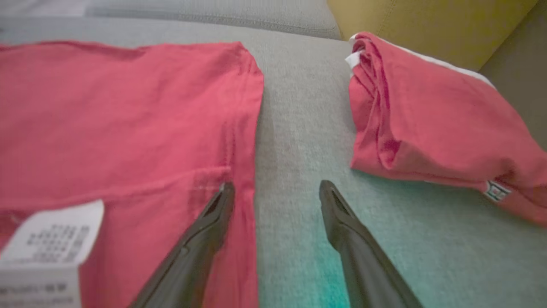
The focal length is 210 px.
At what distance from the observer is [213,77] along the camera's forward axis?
0.492 ft

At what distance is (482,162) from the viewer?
103mm

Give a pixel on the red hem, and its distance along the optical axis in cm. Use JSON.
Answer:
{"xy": [243, 128], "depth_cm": 12.1}

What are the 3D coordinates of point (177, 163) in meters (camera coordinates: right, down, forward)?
(-0.049, -0.004, 0.108)

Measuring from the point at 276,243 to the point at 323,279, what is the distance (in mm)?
26

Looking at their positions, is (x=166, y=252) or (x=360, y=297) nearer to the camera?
(x=360, y=297)

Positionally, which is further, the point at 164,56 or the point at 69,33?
the point at 69,33

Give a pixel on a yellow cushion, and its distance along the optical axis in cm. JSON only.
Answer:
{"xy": [427, 21], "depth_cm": 38.0}

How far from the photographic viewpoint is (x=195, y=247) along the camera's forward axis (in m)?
0.07

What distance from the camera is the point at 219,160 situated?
108mm

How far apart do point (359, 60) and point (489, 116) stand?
0.300 ft

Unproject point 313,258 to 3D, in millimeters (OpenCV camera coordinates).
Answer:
(18, 41, 99)

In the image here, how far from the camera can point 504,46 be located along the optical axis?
0.42 metres

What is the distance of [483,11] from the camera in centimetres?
35.7

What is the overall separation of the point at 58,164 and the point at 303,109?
0.15 metres

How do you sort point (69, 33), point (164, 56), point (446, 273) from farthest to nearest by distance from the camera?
point (69, 33)
point (164, 56)
point (446, 273)

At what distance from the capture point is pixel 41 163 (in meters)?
0.10

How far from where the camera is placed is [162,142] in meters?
0.12

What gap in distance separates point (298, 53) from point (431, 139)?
0.17 m
